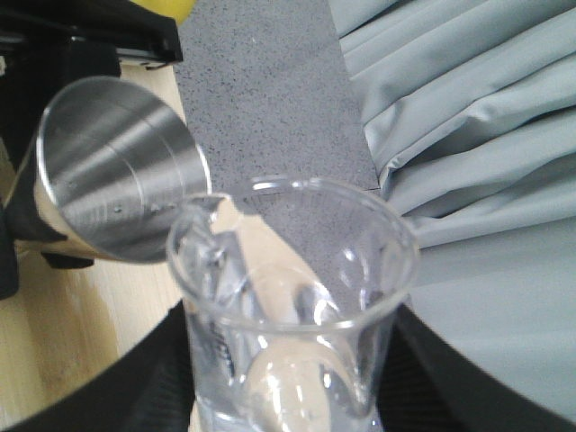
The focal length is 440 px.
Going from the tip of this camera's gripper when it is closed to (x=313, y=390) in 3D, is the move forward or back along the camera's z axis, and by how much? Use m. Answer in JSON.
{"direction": "back", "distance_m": 0.035}

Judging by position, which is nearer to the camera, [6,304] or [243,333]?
[243,333]

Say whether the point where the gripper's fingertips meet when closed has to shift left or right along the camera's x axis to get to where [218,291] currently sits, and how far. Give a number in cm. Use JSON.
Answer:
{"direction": "left", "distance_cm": 1.8}

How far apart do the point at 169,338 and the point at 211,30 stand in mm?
333

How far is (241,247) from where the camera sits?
102 millimetres

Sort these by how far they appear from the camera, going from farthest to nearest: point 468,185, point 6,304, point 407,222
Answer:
1. point 407,222
2. point 468,185
3. point 6,304

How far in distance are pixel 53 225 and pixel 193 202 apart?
0.03 meters

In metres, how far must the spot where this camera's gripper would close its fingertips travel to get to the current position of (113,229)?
0.05

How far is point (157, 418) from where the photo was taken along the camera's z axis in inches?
2.93

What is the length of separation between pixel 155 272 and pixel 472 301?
0.42m

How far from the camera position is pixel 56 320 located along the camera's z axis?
0.643 feet

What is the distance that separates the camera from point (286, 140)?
1.377ft

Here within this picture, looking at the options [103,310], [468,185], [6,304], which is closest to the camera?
[6,304]

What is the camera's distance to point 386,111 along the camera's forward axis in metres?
0.57

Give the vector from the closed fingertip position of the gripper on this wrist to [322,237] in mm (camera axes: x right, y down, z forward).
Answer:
(8, -23, 3)

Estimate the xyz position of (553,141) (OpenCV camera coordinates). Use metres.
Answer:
(0.262, -0.065, 0.444)

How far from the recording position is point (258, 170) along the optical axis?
372 mm

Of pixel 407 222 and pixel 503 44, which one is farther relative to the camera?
pixel 407 222

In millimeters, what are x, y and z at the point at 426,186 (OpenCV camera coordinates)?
(161, -23, 526)

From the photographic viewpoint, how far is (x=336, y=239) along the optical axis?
121 mm

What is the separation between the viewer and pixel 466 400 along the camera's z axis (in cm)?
6.8

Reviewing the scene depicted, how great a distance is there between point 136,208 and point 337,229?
5.6cm

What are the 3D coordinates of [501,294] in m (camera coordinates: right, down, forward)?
(0.245, 0.103, 0.517)

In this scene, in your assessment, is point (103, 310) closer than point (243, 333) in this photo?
No

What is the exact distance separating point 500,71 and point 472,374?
463mm

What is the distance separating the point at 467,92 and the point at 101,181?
45.9 centimetres

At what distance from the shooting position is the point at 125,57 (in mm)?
172
